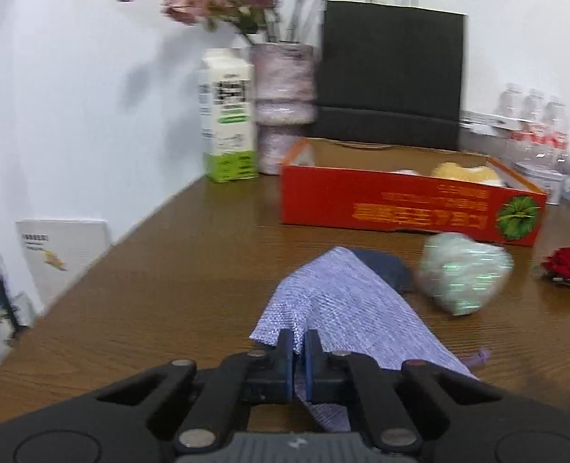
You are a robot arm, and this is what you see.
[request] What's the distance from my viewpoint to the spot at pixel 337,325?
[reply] 17.0 cm
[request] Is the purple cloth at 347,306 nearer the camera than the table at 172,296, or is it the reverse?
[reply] the purple cloth
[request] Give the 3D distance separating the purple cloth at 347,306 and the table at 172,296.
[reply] 15.7 cm
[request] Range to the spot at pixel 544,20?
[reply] 49.1 cm
